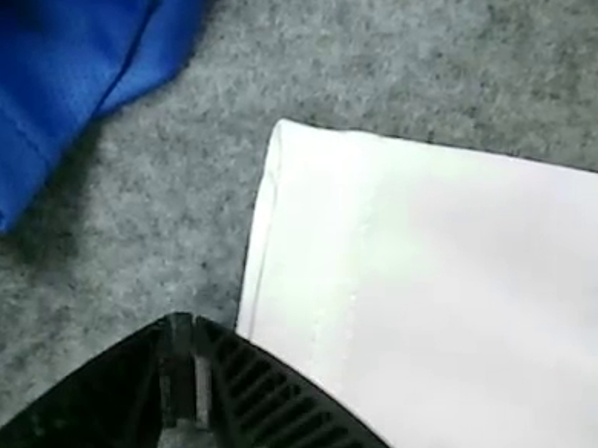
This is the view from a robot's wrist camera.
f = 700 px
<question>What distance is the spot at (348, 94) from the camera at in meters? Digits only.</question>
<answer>0.139</answer>
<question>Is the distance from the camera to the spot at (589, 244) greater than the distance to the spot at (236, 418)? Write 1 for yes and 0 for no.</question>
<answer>1</answer>
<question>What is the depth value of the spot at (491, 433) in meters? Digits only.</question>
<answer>0.143</answer>
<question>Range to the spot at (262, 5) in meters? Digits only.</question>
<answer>0.136</answer>
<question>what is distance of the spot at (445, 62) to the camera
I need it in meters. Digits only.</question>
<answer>0.142</answer>
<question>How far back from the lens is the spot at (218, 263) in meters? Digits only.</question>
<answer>0.136</answer>
